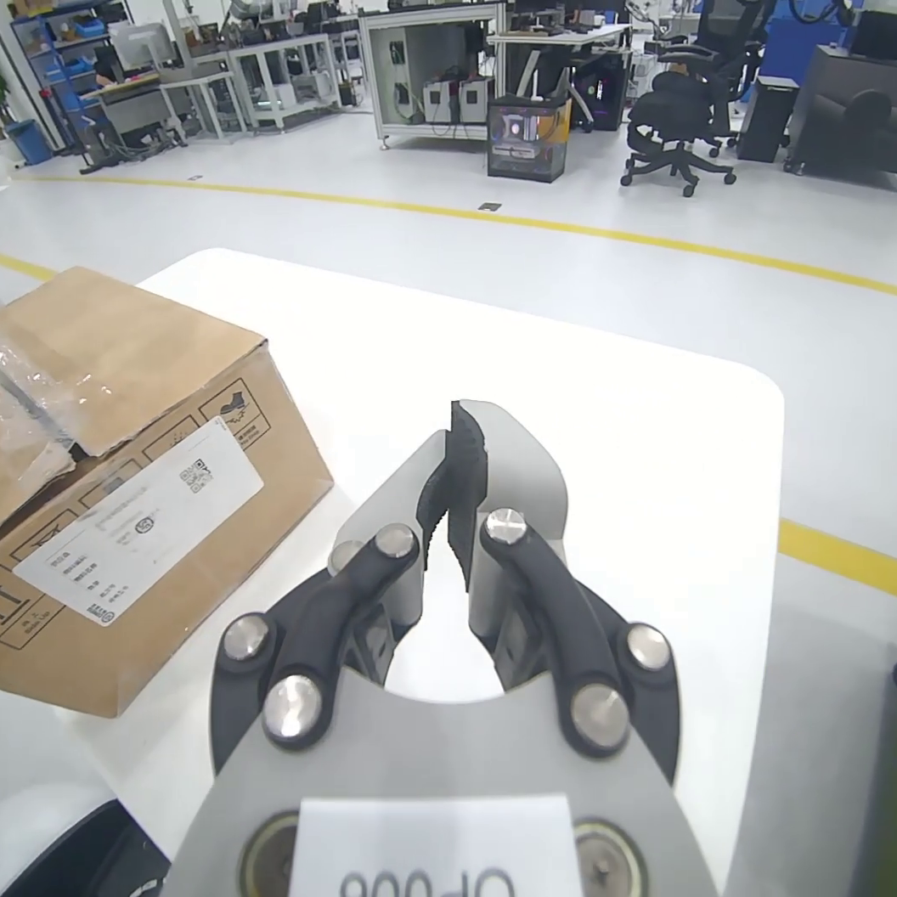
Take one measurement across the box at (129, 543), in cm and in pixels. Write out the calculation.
Physical size ≈ 32.3 cm
Opposite edges: (129, 286), (129, 702)
Size in pixels = 702 - 286 = 416 px
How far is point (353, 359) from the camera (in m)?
0.511
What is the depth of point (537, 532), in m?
0.087
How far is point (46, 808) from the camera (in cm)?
43.7
